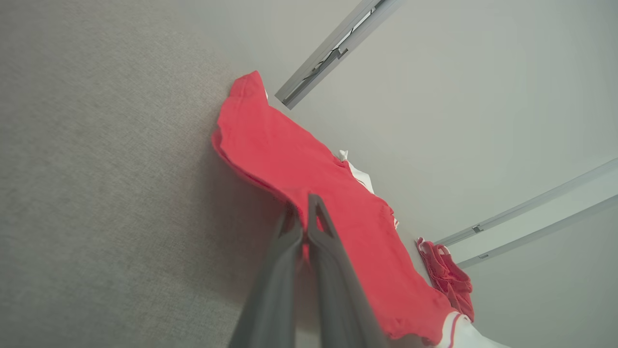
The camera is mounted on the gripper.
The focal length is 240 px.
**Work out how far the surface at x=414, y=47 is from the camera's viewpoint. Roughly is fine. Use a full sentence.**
The depth of the surface at x=414, y=47 is 64 centimeters.

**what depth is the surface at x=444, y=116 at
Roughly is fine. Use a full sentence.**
The distance between the lens and the surface at x=444, y=116 is 76 centimeters.

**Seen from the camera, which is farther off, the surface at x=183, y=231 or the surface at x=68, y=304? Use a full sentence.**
In terms of distance to the camera, between the surface at x=183, y=231 and the surface at x=68, y=304 the larger belongs to the surface at x=183, y=231.

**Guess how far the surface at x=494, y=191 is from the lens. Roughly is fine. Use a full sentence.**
From the viewpoint of this photo, the surface at x=494, y=191 is 94 centimeters away.

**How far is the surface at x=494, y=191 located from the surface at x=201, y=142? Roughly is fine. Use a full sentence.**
Measured point to point, the surface at x=494, y=191 and the surface at x=201, y=142 are 112 centimeters apart.

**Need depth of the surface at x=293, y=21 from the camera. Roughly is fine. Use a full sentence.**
From where the picture was taken, the surface at x=293, y=21 is about 61 centimeters away.

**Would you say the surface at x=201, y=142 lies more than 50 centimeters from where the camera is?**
no

